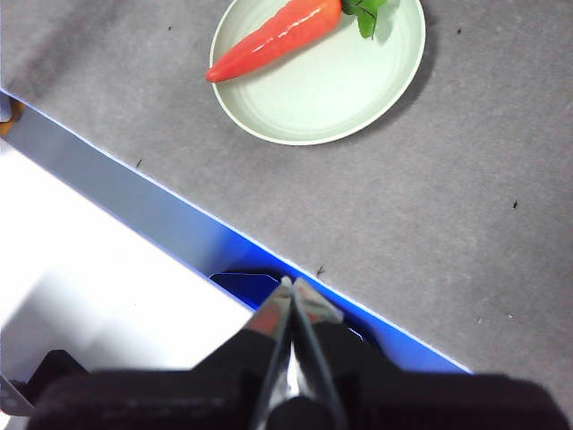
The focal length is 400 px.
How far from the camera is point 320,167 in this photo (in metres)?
0.364

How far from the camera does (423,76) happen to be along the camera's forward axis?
36.0 cm

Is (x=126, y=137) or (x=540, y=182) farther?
(x=126, y=137)

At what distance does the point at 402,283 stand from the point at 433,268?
1.07 inches

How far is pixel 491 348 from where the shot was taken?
0.297 metres

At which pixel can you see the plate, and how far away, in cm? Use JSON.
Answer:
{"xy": [331, 84], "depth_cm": 37.9}

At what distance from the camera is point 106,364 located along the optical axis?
0.367m

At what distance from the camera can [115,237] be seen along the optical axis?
1.301ft

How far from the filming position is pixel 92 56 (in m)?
0.461

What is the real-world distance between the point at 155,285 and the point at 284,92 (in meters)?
0.219

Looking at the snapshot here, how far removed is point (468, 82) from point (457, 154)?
2.59 inches

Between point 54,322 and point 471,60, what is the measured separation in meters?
0.453

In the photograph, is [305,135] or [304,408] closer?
[304,408]

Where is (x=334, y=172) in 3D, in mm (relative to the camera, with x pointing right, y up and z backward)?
(36, 37, -360)

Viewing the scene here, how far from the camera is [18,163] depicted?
451 mm

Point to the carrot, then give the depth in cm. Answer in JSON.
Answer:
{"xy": [277, 35], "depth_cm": 37.1}

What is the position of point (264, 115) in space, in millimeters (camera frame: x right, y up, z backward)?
(-28, 95, -388)

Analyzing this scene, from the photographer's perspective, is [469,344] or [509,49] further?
[509,49]

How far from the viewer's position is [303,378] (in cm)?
10.5
